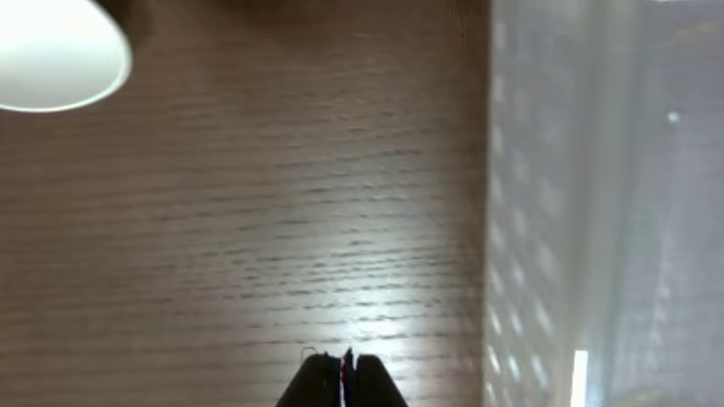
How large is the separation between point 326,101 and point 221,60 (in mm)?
31

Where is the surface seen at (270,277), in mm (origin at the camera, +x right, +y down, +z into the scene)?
(-29, 23, 178)

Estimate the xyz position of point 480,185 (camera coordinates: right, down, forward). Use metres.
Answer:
(0.035, -0.005, 0.173)

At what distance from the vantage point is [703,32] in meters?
0.16

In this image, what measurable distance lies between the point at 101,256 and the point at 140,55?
0.207 feet

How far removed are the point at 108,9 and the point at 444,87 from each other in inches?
3.70

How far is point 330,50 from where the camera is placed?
6.12 inches

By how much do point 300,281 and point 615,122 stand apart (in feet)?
0.34

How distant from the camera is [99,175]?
163 millimetres

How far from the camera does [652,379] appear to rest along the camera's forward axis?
0.668 feet

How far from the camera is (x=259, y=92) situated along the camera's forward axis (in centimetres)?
15.8

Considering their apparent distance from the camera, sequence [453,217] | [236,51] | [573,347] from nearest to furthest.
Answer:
[236,51], [453,217], [573,347]

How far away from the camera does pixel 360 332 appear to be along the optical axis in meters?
0.19

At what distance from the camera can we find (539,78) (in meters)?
0.16

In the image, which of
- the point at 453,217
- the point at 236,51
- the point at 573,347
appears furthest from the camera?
the point at 573,347

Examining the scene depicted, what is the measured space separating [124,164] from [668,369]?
191mm

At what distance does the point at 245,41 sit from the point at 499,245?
98 millimetres

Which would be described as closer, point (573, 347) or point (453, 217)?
point (453, 217)

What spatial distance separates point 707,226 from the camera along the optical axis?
182 mm

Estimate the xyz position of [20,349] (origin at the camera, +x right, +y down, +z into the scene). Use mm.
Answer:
(-111, 47, 181)

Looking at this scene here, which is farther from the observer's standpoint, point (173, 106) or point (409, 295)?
point (409, 295)

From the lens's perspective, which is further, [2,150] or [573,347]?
[573,347]

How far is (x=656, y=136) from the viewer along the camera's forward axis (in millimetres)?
171
